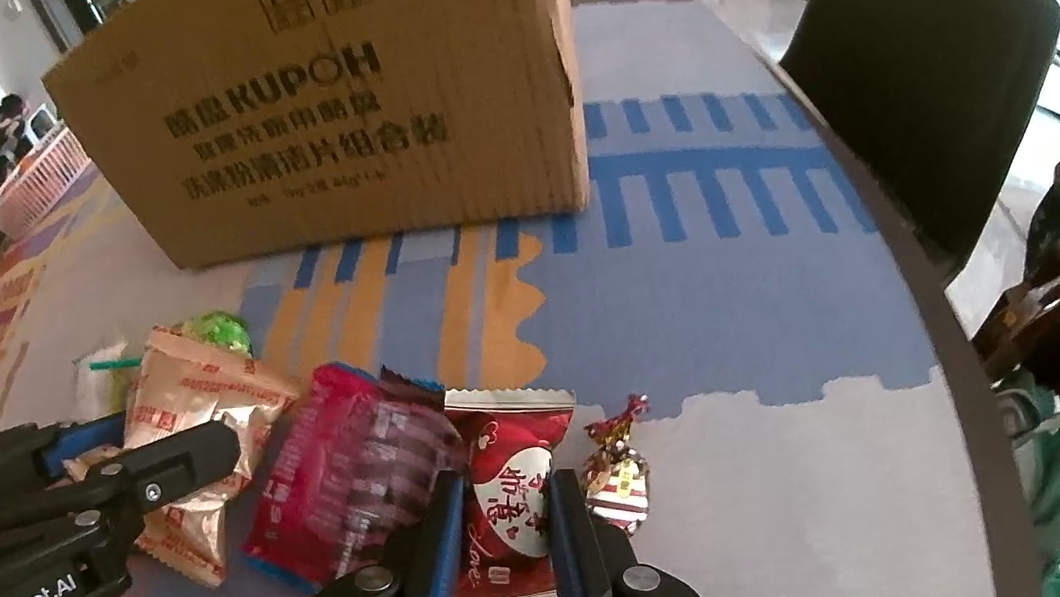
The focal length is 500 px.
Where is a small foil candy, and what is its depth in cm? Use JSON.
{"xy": [616, 473], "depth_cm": 12.9}
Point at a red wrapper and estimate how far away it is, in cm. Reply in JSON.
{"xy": [513, 430], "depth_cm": 12.1}
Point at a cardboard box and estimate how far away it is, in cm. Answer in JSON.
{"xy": [367, 65], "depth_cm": 14.0}
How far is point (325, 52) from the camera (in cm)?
13.5
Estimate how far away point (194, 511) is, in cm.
12.9
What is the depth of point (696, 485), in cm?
13.8
